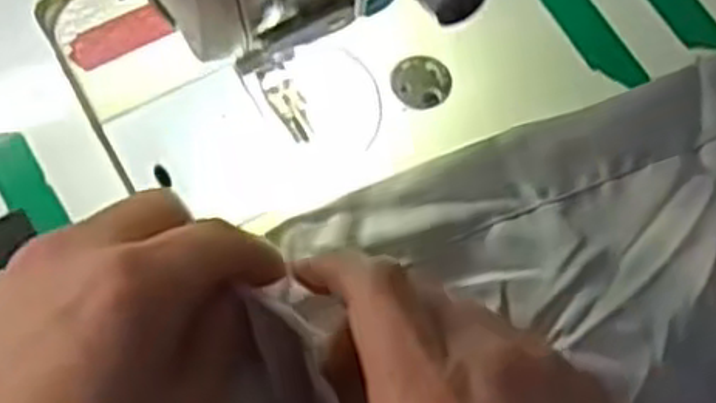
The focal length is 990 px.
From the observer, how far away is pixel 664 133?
0.357 meters

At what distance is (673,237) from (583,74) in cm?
7.8

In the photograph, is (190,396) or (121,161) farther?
(121,161)

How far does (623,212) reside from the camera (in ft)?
1.154

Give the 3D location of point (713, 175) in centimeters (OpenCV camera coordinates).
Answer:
(13.2, -1.0, 35.4)

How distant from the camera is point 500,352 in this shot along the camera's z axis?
26.1 cm

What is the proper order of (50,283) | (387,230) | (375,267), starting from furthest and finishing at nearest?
(387,230) > (375,267) > (50,283)

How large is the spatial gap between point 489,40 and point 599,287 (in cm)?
11.4

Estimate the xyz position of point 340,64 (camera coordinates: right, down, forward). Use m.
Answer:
(-0.006, -0.054, 0.396)

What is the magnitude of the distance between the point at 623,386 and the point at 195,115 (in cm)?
19.1

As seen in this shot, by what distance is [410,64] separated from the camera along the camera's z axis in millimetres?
390

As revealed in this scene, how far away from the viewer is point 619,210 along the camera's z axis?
0.352 m

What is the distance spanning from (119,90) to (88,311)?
175 mm

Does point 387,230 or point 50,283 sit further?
point 387,230

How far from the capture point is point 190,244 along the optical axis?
26.4 centimetres

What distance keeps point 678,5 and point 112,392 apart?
273mm

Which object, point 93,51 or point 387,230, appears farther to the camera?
point 93,51

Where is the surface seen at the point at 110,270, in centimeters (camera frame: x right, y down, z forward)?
(-5.8, 1.7, 24.5)

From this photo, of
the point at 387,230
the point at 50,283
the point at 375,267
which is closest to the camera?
the point at 50,283

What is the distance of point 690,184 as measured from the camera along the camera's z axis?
1.160 ft

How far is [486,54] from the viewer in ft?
1.282

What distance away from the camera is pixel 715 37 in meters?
0.386

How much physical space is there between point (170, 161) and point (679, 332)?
0.197 metres
